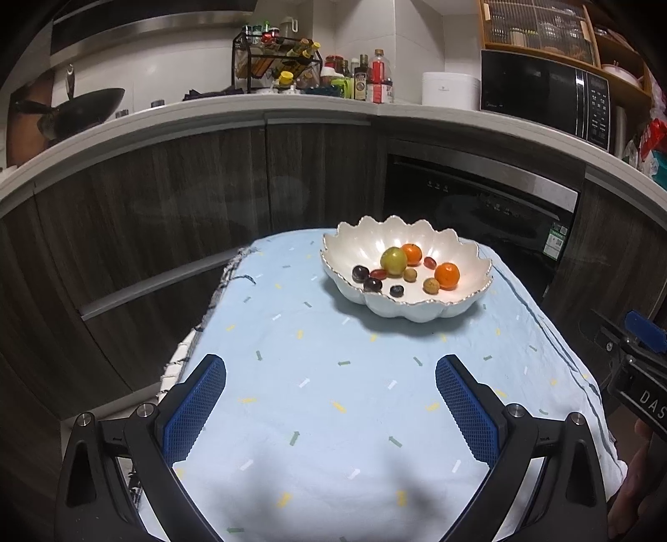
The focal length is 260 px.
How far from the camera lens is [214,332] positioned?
32.1 cm

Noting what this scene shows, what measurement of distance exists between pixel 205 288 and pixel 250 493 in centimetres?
55.9

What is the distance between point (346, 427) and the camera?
8.75 inches

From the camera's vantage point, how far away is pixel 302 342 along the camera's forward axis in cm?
31.9

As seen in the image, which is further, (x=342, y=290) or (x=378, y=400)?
(x=342, y=290)

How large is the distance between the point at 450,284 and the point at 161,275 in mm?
630

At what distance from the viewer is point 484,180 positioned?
524 millimetres

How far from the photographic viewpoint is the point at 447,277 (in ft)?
1.277

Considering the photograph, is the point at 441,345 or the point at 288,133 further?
the point at 288,133

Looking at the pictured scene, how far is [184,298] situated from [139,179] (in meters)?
0.327

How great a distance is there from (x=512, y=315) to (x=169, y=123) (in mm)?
742

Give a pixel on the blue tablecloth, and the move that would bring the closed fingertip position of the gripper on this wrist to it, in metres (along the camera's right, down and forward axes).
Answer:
(317,417), offset (-0.011, 0.097, 0.101)

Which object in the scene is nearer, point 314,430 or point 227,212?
point 314,430

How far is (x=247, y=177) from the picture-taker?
0.563 metres

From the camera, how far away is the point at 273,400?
0.806 feet

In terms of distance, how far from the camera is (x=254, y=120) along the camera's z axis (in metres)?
0.495

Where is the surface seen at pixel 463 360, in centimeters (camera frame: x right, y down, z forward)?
(17.4, 9.7, 28.7)

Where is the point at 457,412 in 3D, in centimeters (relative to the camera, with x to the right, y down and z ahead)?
(5.2, 5.1, 8.4)
